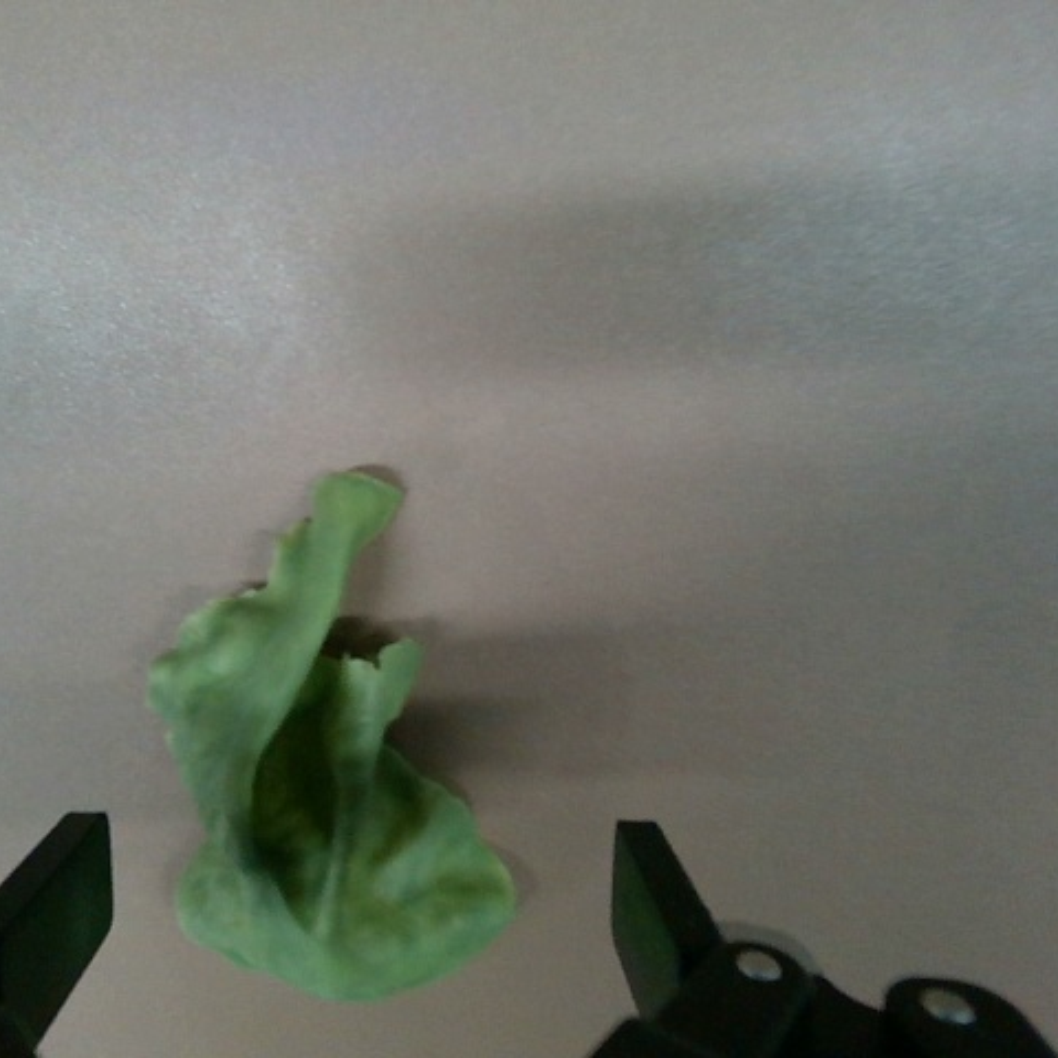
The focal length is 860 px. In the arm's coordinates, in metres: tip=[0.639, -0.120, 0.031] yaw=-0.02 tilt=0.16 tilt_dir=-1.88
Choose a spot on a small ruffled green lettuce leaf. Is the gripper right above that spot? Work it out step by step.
Small ruffled green lettuce leaf: pixel (344, 876)
Going straight down, the gripper lands at: (368, 832)
Offset right in the picture ≈ -0.004 m
Offset up in the picture ≈ -0.006 m
Picture right, in the arm's axes = (cos(yaw), sin(yaw)) = (cos(-0.02), sin(-0.02)) = (1.000, -0.020)
Picture up, in the arm's axes = (-sin(yaw), cos(yaw)) = (0.020, 1.000)
Move = offset right * picture right + offset up * picture up = -0.004 * (1.000, -0.020) + (-0.006) * (0.020, 1.000) = (-0.004, -0.006) m
New position = tip + move = (0.639, -0.120) + (-0.004, -0.006) = (0.635, -0.126) m
Length of the move = sqrt((-0.004)^2 + (-0.006)^2) = 0.007 m
Lined up (within 0.02 m)? 0.007 < 0.02, so yes
